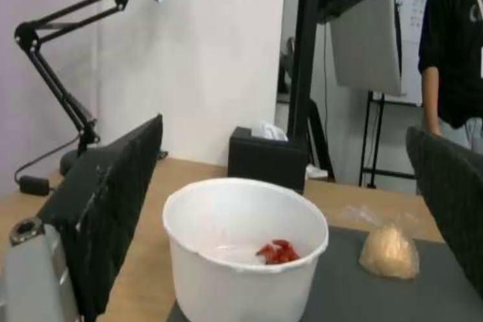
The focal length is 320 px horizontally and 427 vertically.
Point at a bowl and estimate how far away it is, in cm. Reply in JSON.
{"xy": [236, 297], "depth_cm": 36.5}
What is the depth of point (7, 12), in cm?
91.7
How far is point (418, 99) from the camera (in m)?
2.706
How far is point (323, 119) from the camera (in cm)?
292.6
